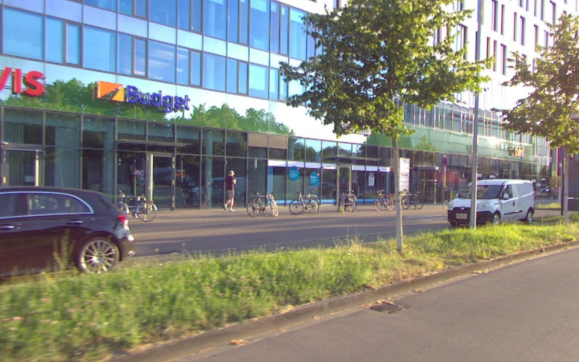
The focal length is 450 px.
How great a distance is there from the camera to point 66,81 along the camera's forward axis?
17206 mm

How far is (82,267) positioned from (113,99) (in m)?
12.8

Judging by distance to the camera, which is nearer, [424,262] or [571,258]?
[424,262]

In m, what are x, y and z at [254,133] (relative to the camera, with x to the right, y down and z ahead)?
(-1.79, -2.35, 23.19)

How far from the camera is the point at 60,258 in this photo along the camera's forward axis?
6.70 m

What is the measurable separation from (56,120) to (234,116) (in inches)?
536

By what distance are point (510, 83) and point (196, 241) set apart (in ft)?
42.1

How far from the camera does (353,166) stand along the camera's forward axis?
1116 inches

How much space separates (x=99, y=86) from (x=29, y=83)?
7.97ft

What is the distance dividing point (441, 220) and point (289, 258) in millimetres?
13683

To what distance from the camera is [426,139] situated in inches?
1325

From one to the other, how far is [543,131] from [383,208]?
9310 mm

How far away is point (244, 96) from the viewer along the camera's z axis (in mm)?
22742

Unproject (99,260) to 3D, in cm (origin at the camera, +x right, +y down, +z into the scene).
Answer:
(-303, 122, 711)

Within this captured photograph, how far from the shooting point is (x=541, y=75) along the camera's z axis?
54.6 feet

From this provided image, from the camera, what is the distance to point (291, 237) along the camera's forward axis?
12938 mm

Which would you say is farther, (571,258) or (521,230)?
(521,230)

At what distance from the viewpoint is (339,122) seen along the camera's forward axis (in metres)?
8.40

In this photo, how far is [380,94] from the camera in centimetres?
1036

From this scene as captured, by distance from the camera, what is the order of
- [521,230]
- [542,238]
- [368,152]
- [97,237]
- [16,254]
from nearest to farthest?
[16,254], [97,237], [542,238], [521,230], [368,152]

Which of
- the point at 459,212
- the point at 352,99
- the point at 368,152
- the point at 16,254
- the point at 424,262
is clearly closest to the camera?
the point at 16,254

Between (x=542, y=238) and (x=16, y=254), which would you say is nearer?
(x=16, y=254)

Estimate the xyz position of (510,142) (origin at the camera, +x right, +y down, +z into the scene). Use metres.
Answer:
(20.75, -3.48, 43.01)
